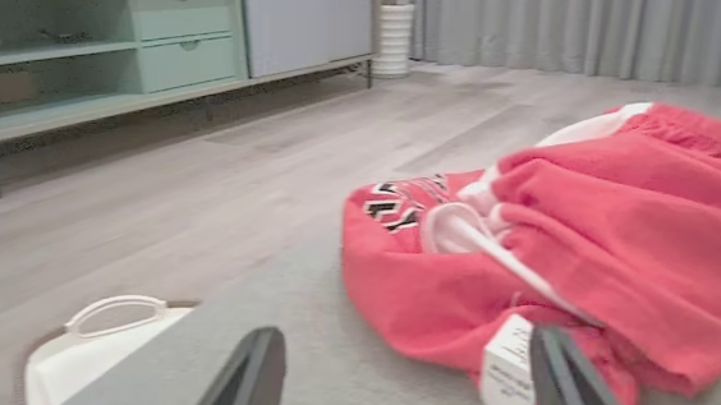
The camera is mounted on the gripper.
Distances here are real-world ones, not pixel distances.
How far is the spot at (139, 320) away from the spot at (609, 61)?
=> 338 centimetres
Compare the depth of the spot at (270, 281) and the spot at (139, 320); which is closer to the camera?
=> the spot at (270, 281)
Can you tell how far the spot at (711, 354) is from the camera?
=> 24 centimetres
